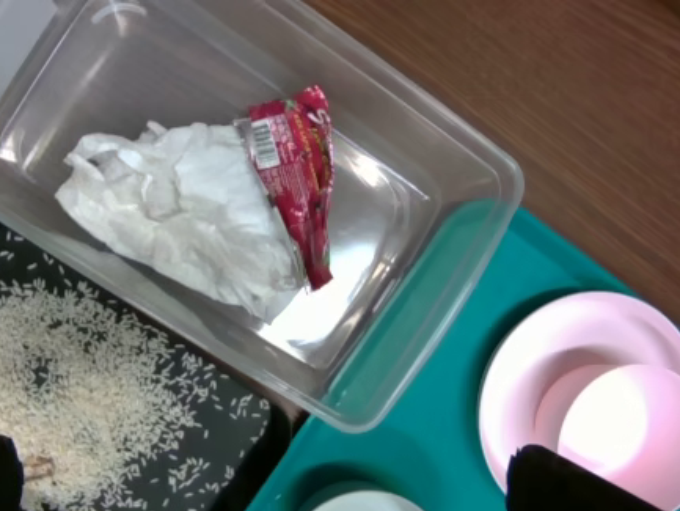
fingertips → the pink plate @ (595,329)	40 cm.
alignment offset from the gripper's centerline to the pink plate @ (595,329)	Right by 26 cm and down by 14 cm.
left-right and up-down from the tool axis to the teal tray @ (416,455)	Right by 12 cm and down by 22 cm.
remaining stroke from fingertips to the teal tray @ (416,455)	23 cm.
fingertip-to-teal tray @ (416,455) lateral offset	Right by 12 cm.
